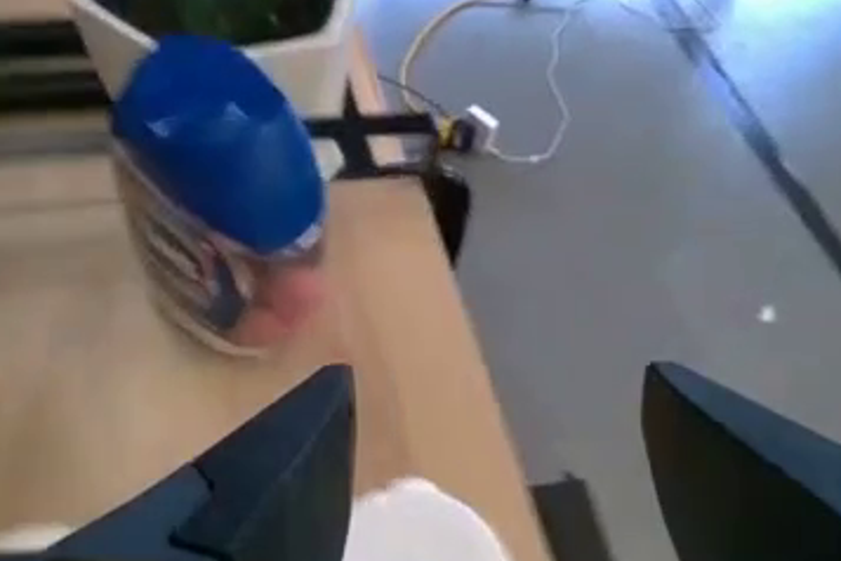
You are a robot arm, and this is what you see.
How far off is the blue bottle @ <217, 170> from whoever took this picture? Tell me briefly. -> The camera sees the blue bottle @ <217, 170> at a depth of 19.0 cm.
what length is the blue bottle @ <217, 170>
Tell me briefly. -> Based on the photo, the length of the blue bottle @ <217, 170> is estimated at 9.4 cm.
